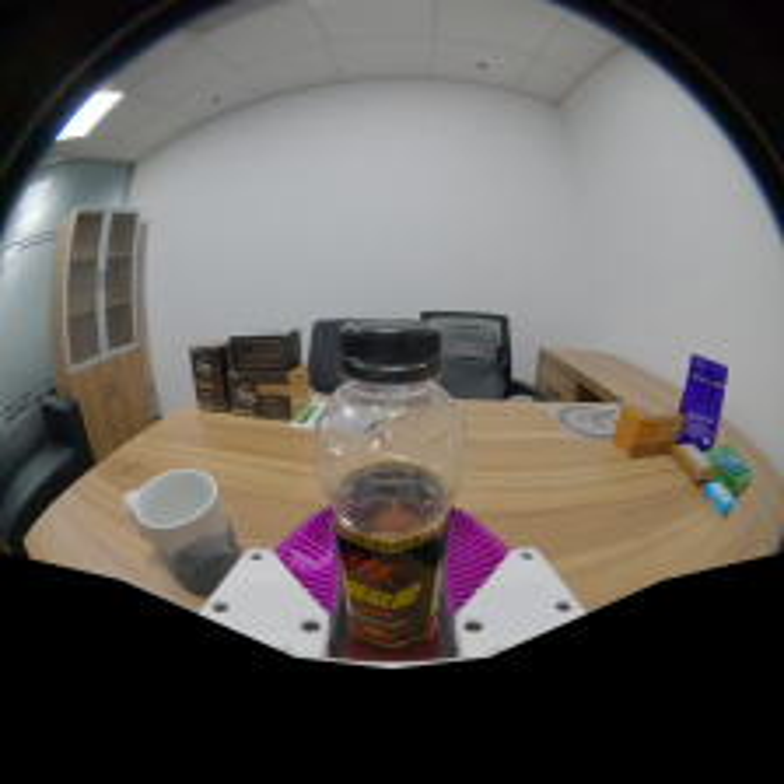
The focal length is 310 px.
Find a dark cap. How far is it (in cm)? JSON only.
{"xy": [397, 348], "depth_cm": 9.2}
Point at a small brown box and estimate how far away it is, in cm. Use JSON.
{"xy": [208, 362], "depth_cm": 56.5}
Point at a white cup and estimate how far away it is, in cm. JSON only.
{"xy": [180, 512], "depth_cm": 23.3}
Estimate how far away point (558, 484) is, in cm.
36.7
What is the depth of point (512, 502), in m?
0.343
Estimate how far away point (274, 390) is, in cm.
55.5
